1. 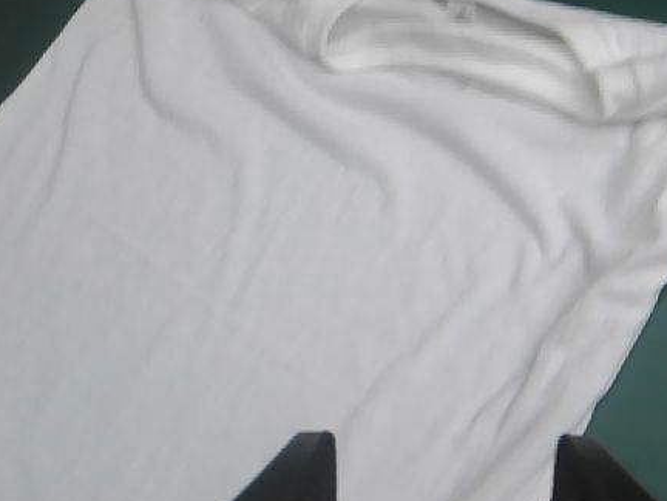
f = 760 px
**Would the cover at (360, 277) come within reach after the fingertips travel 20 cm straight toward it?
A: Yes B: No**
B

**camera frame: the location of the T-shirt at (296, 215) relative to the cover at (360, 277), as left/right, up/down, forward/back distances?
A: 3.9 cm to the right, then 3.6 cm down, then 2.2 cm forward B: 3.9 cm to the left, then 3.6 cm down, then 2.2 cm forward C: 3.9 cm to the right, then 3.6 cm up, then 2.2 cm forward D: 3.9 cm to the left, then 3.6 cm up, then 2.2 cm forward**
D

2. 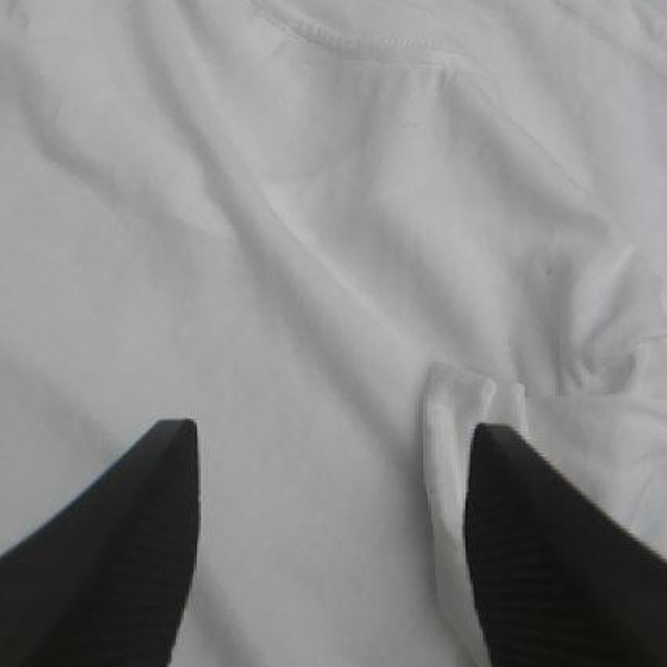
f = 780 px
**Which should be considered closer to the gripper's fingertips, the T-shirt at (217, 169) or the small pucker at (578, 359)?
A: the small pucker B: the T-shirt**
A

